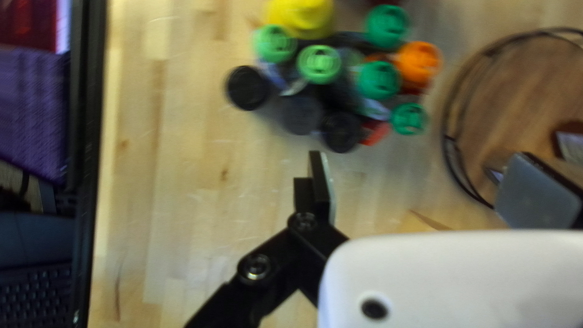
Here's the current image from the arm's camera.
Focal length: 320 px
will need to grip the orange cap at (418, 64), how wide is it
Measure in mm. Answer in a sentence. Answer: The width across the orange cap at (418, 64) works out to 36 mm.
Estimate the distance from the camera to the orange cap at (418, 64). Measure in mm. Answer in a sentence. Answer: The distance from the camera to the orange cap at (418, 64) is 268 mm.
